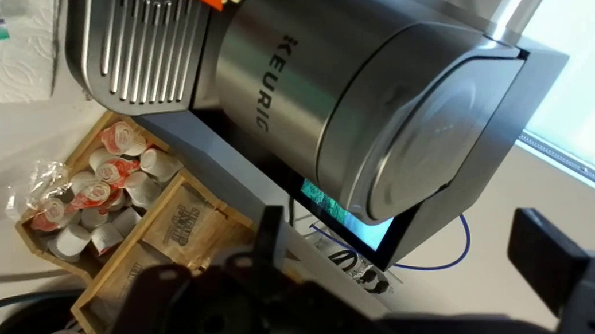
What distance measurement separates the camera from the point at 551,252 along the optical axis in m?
0.13

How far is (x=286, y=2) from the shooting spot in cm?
24.4

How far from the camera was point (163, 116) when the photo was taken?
1.694 ft

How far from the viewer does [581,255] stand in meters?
0.12

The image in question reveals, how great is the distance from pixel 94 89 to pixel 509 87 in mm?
346

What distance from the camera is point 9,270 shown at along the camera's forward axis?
1.556 ft

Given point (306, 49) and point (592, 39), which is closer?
point (306, 49)

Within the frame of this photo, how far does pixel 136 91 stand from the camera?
41.3cm

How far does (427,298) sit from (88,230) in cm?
74.2

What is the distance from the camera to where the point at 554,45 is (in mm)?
804

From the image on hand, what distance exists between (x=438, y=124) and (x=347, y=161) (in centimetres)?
6.2

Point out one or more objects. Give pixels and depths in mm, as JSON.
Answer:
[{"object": "coffee maker", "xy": [269, 81], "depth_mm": 236}]

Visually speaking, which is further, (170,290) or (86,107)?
(86,107)

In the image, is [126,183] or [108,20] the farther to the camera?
[126,183]

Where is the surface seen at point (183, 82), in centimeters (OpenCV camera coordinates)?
(-11.7, -8.8, 44.5)

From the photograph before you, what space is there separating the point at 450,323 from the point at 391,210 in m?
0.17

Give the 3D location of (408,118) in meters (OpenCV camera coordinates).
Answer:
(0.053, -0.023, 0.200)

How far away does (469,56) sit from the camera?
8.38 inches
